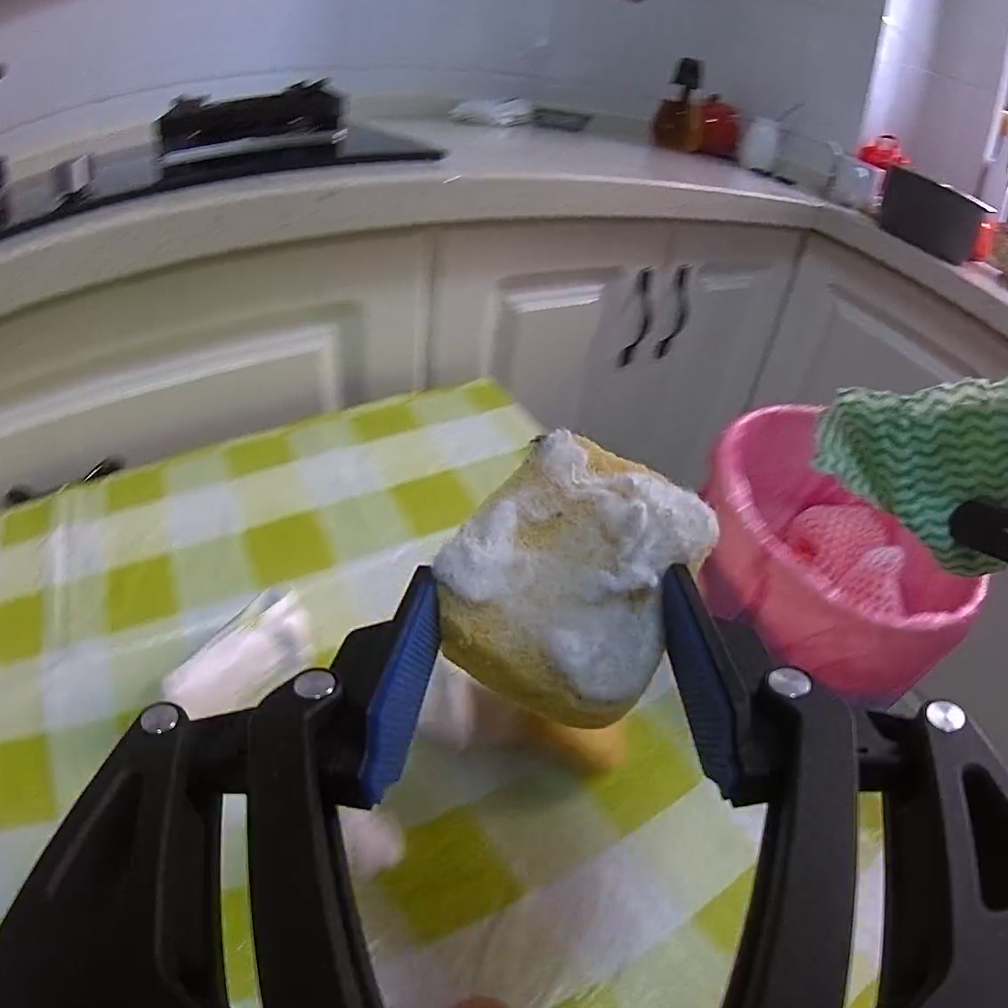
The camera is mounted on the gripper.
1. The fluff-covered yellow sponge stays put; if you carried the cloth at (x=928, y=451) there, would you move it right or left across the image?
Left.
2. Does the fluff-covered yellow sponge measure less than 12 centimeters in width? (Y/N)
Y.
3. Against the fluff-covered yellow sponge, is the cloth at (x=928, y=451) farther from or nearer to the camera? Reply farther or closer.
Farther.
